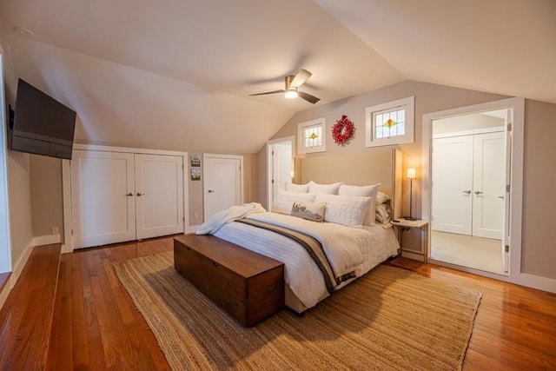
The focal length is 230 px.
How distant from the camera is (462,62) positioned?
7.26ft

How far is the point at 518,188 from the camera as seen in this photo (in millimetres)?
2701

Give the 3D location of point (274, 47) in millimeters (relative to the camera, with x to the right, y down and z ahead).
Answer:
(-34, -1562, 2656)

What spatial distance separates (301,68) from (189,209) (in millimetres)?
3781

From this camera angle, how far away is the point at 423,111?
3430mm

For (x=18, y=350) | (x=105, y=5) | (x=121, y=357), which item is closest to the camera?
(x=18, y=350)

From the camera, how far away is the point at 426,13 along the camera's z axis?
1638mm

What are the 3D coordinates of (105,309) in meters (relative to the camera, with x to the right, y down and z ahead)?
(-1.63, 1.17, 2.22)

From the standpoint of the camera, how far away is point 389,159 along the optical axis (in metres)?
3.58

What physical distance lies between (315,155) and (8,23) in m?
4.40

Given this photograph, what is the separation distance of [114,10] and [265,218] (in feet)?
8.51

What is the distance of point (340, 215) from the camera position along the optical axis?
3152mm

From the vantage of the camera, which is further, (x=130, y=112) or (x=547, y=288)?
(x=130, y=112)

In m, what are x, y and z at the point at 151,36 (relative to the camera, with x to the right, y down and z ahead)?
(-1.33, -1.56, 2.47)

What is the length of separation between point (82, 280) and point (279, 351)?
2638mm

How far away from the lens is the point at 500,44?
5.43 ft

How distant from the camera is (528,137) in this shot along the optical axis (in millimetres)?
2637

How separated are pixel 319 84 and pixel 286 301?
10.3 feet

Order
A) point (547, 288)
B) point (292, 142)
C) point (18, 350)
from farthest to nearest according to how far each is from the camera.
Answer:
point (292, 142), point (547, 288), point (18, 350)

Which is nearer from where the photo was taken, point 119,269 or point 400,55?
point 400,55

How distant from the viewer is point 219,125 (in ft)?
15.9

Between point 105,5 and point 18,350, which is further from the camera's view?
point 105,5

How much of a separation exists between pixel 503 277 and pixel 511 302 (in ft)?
2.04
